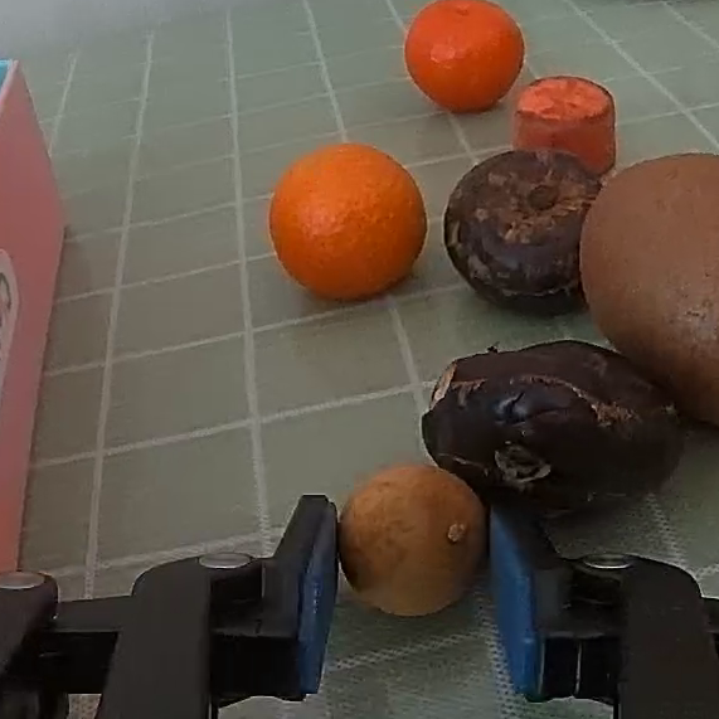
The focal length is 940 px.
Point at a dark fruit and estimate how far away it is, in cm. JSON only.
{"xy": [557, 427], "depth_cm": 15.2}
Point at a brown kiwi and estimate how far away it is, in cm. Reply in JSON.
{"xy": [712, 285], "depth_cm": 16.8}
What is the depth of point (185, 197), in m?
0.297
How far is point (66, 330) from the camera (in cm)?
24.7
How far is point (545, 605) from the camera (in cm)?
10.2
